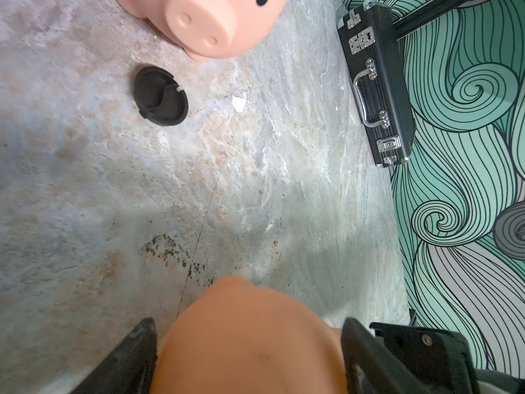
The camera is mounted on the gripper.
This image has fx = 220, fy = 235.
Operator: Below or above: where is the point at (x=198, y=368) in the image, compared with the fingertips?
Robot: Below
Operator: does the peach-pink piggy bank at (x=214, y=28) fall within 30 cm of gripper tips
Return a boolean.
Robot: True
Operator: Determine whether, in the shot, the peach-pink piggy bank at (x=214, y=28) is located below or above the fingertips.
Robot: Above
